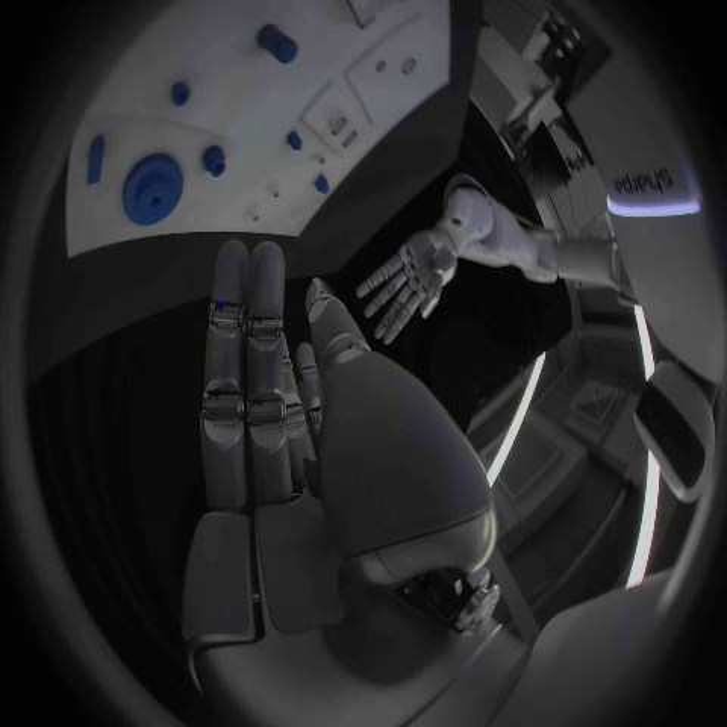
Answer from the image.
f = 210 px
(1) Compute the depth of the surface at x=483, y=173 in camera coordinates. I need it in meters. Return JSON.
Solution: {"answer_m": 1.037}
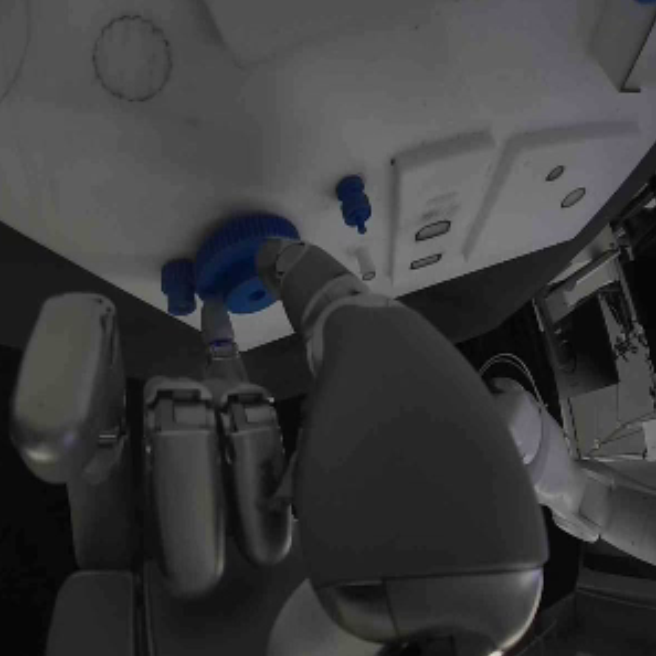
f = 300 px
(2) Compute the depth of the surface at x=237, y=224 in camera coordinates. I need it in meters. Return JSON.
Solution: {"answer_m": 0.132}
